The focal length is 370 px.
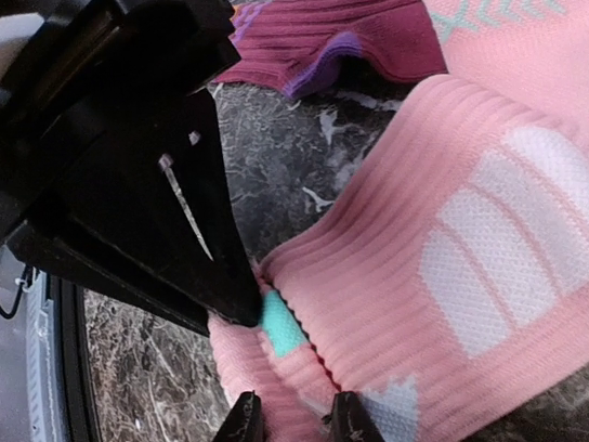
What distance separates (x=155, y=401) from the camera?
153 millimetres

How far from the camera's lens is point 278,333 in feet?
0.37

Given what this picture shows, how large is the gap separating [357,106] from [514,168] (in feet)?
0.27

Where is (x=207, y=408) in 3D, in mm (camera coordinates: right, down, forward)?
(-35, 75, 133)

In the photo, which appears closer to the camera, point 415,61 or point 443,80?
point 443,80

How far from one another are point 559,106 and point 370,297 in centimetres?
7.9

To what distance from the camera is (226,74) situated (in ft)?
0.73

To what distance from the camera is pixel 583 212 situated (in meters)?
0.07

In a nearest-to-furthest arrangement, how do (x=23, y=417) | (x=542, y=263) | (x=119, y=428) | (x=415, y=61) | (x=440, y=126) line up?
(x=542, y=263)
(x=440, y=126)
(x=415, y=61)
(x=119, y=428)
(x=23, y=417)

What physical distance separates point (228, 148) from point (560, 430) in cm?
18.5

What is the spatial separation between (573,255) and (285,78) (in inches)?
5.63

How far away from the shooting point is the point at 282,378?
0.10 metres

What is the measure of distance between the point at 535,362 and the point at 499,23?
0.10m

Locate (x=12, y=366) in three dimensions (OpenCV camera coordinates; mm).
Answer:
(-304, 157, 299)

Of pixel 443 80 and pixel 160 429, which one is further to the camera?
pixel 160 429

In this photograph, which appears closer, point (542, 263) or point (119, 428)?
point (542, 263)

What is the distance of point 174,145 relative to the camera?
9.7 centimetres

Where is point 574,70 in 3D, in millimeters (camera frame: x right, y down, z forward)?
(84, -45, 83)

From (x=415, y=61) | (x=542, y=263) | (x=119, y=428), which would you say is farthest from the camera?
(x=119, y=428)

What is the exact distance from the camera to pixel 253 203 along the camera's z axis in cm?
16.3

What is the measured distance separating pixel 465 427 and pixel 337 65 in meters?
0.13

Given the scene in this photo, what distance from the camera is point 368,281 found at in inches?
4.21

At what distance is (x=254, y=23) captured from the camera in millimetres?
226
